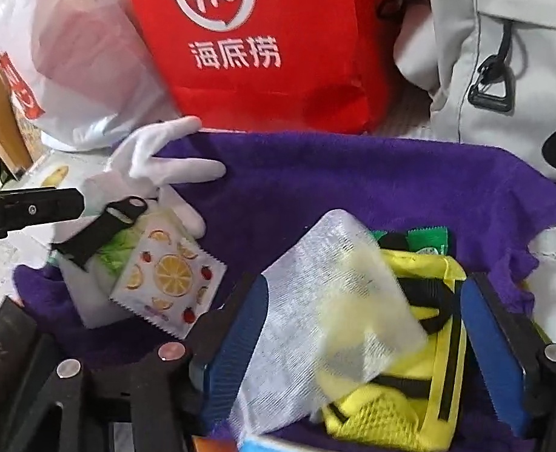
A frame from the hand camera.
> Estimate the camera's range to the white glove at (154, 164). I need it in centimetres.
about 29.5 centimetres
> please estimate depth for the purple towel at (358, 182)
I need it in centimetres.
about 27.5 centimetres
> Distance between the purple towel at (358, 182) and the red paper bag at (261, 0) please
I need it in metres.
about 0.157 metres
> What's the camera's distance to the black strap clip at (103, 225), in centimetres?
about 24.0 centimetres
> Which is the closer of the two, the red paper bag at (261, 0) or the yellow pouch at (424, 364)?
the yellow pouch
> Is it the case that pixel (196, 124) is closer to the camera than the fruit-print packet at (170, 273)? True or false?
false
